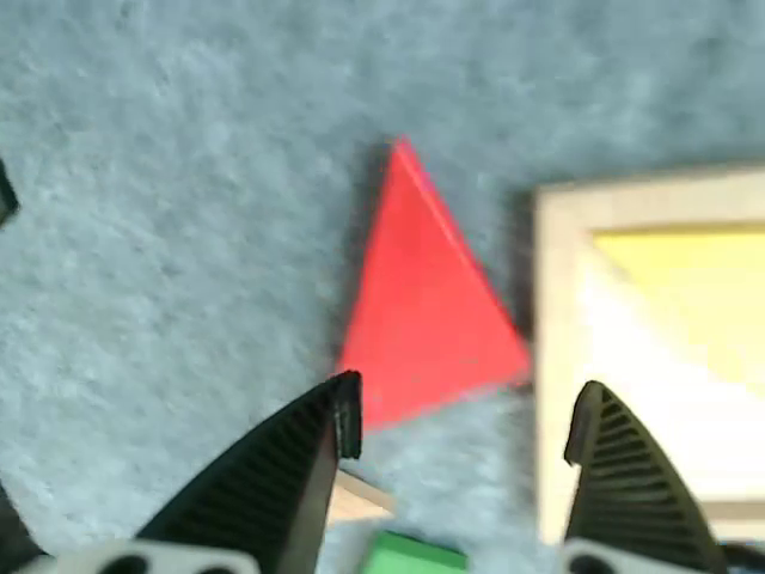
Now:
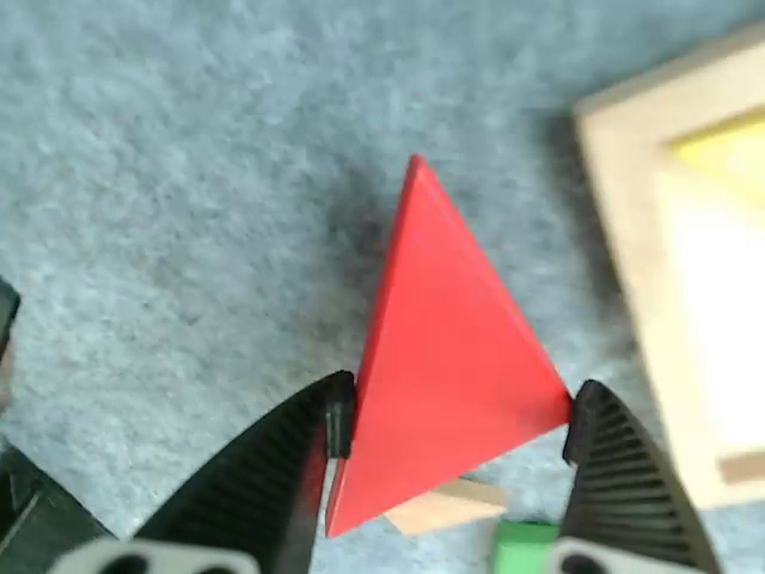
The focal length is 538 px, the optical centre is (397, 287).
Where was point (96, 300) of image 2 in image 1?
[92, 231]
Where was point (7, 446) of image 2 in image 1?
out of view
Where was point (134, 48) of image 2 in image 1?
[221, 39]
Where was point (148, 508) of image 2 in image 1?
[50, 449]
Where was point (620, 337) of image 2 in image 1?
[524, 380]
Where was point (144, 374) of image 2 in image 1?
[105, 312]
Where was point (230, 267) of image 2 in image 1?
[227, 235]
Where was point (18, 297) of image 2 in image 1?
[19, 207]
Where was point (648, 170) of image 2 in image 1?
[576, 248]
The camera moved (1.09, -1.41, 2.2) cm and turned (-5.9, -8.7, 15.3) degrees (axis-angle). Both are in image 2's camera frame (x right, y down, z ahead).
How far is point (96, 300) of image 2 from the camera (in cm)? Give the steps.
Same point in image 1: (92, 231)
Lens distortion: small
Without the rotation = (92, 231) rotated by (5.9, 8.7, -15.3) degrees = (179, 248)
Shift in x = 179 - 96 = 83 px
Pixels from centre = 179 - 397 = -218 px
Depth = (focal length * move right - pixels from centre * move ahead) / shift = (538 * 1.09 - (-218) * 2.2) / 83 = (586.42 - (-479.6)) / 83 = 1066.02 / 83 = 12.8 cm
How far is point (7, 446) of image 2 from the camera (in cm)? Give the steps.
Same point in image 1: out of view, so can't triangulate
Estimated depth ≈ 16.4 cm
